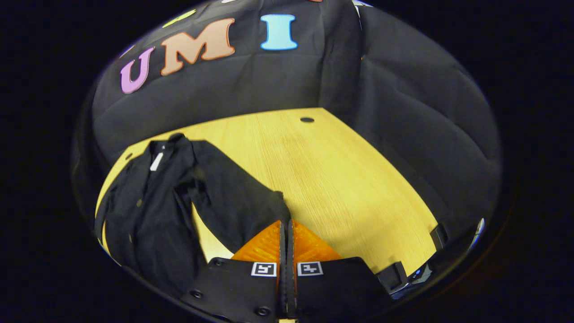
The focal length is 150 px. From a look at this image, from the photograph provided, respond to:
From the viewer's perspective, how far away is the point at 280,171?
31.1cm

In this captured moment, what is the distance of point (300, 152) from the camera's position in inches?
14.20

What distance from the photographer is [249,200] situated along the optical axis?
25.0 cm

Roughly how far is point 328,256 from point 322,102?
787 millimetres

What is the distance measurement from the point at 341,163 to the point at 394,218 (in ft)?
0.62

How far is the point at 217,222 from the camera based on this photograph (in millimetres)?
211

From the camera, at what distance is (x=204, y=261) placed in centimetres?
16.2

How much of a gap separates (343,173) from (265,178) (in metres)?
0.17

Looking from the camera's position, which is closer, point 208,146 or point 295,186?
point 295,186

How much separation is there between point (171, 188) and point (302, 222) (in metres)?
0.28

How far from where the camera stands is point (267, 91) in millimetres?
579

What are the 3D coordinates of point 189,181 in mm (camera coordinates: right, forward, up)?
(-198, 264, -13)

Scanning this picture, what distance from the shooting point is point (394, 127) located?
0.56m

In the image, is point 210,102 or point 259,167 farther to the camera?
point 210,102

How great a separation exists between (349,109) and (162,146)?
95.9 cm

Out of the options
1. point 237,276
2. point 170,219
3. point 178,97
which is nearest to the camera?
point 237,276

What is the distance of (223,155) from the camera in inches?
13.32

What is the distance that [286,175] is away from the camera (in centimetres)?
30.1

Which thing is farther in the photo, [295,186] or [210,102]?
[210,102]

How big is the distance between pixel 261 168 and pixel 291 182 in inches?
3.02

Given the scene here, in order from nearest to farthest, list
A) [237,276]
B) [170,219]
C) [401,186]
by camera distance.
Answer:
1. [237,276]
2. [170,219]
3. [401,186]

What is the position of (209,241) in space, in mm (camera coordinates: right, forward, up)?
(-118, 190, -117)

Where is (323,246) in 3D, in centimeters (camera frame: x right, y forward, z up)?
(3.0, 9.5, -5.9)
